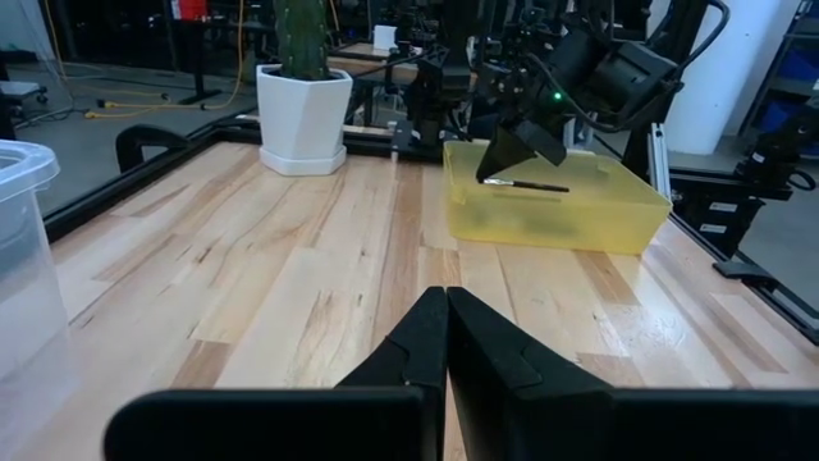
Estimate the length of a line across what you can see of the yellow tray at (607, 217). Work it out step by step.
True size ≈ 24.8 cm
Edges: (447, 188), (669, 208)
Size in pixels = √((669 − 447)² + (208 − 188)²) = 223 px
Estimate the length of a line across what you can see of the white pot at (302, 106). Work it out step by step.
True size ≈ 13.3 cm
Edges: (303, 81), (303, 174)
Size in pixels = 174 − 81 = 93 px
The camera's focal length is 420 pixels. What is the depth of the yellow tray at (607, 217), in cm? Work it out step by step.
Distance from the camera = focal length × true size / size in pixels = 420 × 24.8 / 223 = 46.7 cm
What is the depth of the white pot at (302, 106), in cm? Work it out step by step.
Distance from the camera = focal length × true size / size in pixels = 420 × 13.3 / 93 = 60.1 cm
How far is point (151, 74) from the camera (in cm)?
469.4
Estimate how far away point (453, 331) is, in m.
0.09
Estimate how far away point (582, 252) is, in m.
0.49
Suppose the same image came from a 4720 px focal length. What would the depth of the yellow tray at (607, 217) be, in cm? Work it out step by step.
Distance from the camera = focal length × true size / size in pixels = 4720 × 24.8 / 223 = 524.9 cm
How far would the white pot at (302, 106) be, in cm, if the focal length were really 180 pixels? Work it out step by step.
Distance from the camera = focal length × true size / size in pixels = 180 × 13.3 / 93 = 25.7 cm
